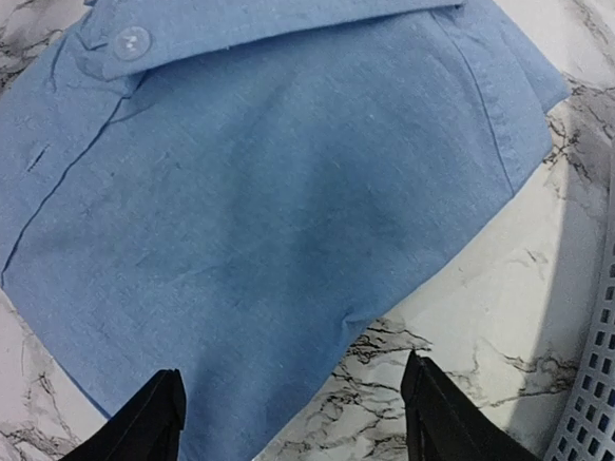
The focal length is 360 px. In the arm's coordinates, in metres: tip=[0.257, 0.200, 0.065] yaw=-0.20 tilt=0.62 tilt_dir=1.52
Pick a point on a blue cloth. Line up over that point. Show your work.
Blue cloth: pixel (349, 138)
Where the gripper would land: (293, 361)
Gap right in the picture ~ 0.022 m
Gap up in the picture ~ 0.075 m
Picture right, in the arm's axes = (cos(yaw), sin(yaw)) = (cos(-0.20), sin(-0.20)) = (0.980, -0.199)
Picture up, in the arm's axes = (-sin(yaw), cos(yaw)) = (0.199, 0.980)
Move = gap right * picture right + gap up * picture up = 0.022 * (0.980, -0.199) + 0.075 * (0.199, 0.980) = (0.036, 0.069) m
Goal = tip + move = (0.257, 0.200) + (0.036, 0.069) = (0.293, 0.269) m
Length of the move = sqrt(0.036**2 + 0.069**2) = 0.078 m
Lined up before the move (within 0.02 m)? 0.078 >= 0.02, so no
